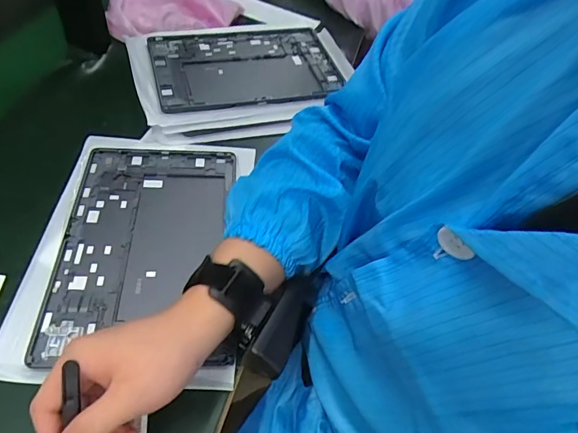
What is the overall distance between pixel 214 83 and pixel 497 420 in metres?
0.502

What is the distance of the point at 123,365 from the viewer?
26.5 cm

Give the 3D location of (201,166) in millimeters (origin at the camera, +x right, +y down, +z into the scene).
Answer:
(-103, -59, 498)

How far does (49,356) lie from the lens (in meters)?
0.342

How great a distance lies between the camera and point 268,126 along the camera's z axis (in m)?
0.551

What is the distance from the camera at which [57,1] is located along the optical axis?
59.3 cm

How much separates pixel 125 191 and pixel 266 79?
9.83 inches

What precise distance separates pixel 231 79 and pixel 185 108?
0.278 feet

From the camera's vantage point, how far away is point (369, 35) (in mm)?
738

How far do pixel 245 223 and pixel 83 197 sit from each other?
0.214 metres

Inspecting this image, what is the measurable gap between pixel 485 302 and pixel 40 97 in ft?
1.841

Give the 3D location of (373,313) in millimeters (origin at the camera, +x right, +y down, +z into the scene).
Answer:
(51, 59, 262)

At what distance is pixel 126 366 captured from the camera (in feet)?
0.870

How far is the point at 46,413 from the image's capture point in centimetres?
25.8

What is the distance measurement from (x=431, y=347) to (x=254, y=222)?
0.167m

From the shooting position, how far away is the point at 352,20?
28.93 inches

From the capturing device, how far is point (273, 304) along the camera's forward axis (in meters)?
0.338

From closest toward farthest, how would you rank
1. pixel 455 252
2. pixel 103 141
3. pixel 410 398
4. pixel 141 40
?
pixel 455 252, pixel 410 398, pixel 103 141, pixel 141 40

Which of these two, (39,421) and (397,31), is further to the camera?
(397,31)

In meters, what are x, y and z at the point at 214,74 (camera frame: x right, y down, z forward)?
(-0.105, -0.199, 0.594)

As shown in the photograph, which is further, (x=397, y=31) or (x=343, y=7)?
(x=343, y=7)

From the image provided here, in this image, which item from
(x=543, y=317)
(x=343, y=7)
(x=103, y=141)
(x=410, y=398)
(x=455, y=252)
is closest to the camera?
(x=543, y=317)

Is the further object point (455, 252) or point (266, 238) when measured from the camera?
point (266, 238)
